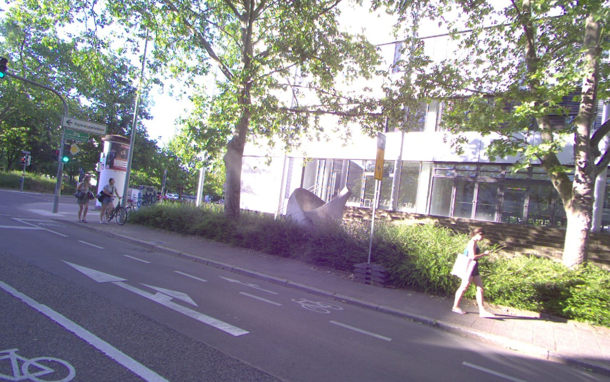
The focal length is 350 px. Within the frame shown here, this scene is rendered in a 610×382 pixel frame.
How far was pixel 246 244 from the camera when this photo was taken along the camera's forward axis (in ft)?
37.3

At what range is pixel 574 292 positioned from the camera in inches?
256

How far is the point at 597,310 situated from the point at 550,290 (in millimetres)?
766

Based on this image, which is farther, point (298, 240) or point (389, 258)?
point (298, 240)

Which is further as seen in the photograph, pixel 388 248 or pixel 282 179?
pixel 282 179

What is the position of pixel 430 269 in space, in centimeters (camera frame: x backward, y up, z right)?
(-789, -171, 287)

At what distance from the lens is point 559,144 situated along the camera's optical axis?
6690 millimetres

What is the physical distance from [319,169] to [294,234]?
58.5 feet

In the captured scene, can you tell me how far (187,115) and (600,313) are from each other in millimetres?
16467

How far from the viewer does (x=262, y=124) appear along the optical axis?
15275 millimetres

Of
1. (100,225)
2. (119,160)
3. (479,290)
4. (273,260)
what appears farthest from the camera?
(119,160)

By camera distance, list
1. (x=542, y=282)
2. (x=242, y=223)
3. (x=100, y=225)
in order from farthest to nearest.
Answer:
1. (x=100, y=225)
2. (x=242, y=223)
3. (x=542, y=282)

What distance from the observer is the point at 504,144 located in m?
8.49

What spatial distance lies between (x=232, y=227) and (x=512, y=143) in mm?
8529

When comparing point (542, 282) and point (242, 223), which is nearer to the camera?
point (542, 282)

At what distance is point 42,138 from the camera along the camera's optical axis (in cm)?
3973

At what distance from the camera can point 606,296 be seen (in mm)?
6202

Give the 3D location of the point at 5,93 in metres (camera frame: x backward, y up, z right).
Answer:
(-29.25, 7.46, -23.86)

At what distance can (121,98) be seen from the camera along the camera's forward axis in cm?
3957

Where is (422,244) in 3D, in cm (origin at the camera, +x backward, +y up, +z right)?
(-854, -126, 289)

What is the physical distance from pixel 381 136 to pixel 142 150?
38.9 meters

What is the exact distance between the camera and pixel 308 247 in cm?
1004

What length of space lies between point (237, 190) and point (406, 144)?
13024 millimetres
